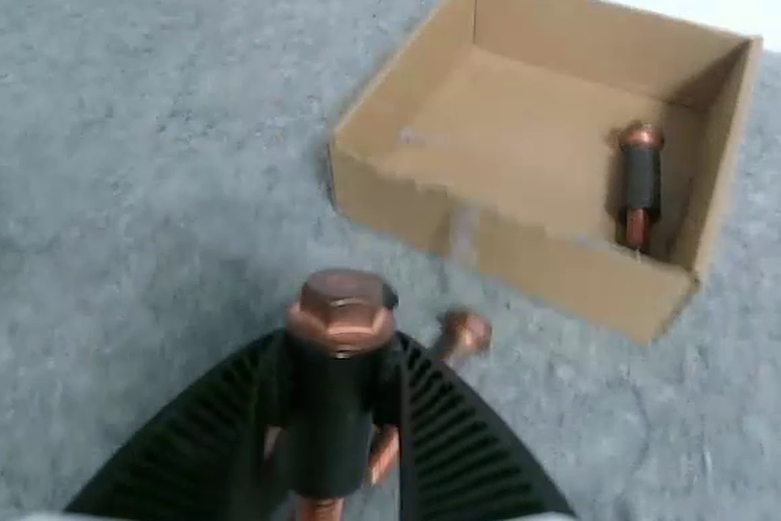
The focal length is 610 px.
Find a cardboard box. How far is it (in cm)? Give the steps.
Location: (512, 245)
Edges: (360, 94), (723, 196)
Span in the image = sqrt((723 - 360)^2 + (196 - 94)^2) = 377 px
Real span: about 15.0 cm
Distance = focal length * real span / span in the image = 610 * 15.0 / 377 = 24.3 cm
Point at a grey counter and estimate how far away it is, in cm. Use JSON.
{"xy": [123, 109], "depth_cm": 35.0}
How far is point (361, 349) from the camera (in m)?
0.114
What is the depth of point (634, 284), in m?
0.223
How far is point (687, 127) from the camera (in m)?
0.319
